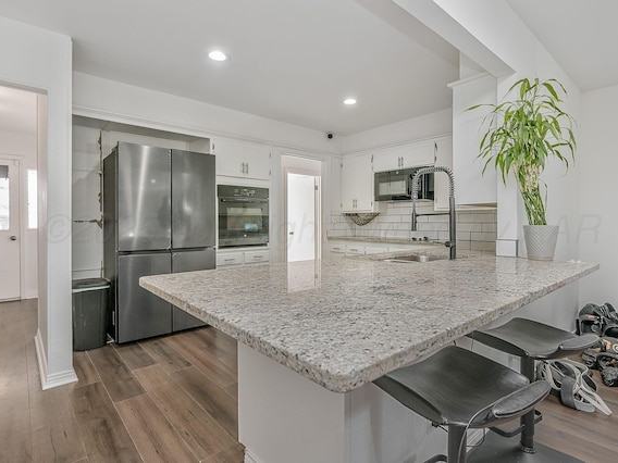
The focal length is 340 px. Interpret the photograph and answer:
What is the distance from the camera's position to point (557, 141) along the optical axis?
2.68m

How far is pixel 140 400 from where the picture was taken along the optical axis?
2220mm

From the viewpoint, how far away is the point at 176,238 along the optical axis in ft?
11.2

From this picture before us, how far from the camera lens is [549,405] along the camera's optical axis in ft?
6.83

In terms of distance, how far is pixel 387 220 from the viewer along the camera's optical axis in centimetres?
490

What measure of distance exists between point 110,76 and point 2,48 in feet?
3.12

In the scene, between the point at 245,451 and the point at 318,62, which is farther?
the point at 318,62

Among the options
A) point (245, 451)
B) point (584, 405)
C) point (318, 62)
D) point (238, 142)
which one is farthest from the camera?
point (238, 142)

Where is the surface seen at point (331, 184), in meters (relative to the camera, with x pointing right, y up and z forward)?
(0.34, 0.72, 5.17)

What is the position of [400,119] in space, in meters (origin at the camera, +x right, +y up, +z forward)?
(1.19, 1.46, 4.38)

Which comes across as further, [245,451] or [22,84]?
[22,84]

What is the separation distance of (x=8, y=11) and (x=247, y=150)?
2.33 meters

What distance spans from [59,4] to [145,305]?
239 centimetres

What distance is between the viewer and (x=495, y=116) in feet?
7.20

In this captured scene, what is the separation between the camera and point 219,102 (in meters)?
3.80

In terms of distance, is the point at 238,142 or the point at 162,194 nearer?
the point at 162,194

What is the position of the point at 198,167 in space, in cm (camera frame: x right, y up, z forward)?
(-114, 66, 357)

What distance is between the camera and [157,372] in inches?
104

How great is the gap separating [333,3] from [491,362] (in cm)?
211

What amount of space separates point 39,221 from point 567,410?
4047 mm

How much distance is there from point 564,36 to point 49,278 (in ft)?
12.8

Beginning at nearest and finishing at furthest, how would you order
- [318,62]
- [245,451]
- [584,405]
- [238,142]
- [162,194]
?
[245,451]
[584,405]
[318,62]
[162,194]
[238,142]

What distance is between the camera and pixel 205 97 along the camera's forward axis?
3.64 metres
